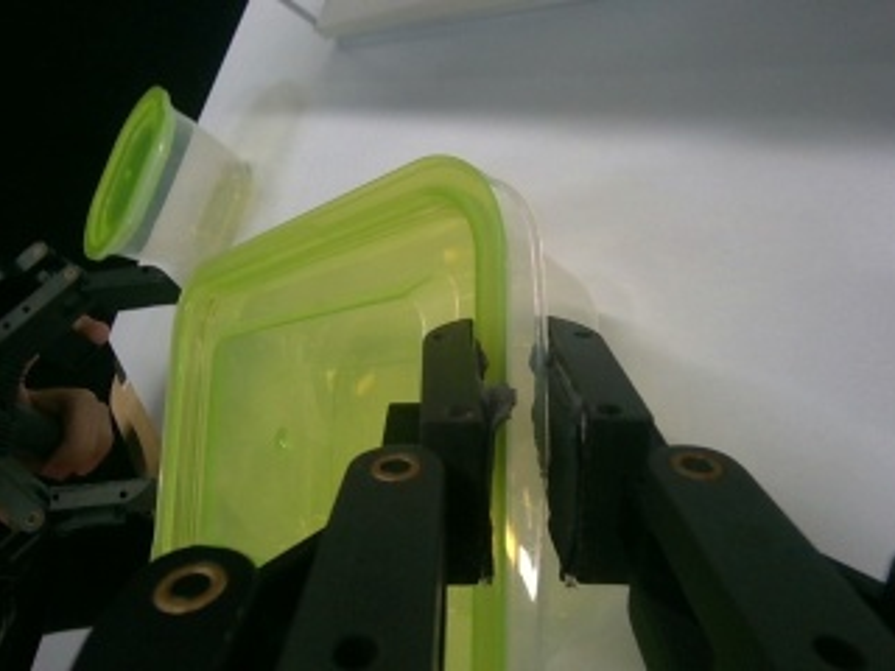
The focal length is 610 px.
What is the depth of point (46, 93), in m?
0.96
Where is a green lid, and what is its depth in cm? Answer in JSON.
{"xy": [132, 174], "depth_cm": 34.7}
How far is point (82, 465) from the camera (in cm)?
28.9
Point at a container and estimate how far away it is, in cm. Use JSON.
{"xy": [174, 191], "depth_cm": 32.8}
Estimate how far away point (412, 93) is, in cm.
25.8
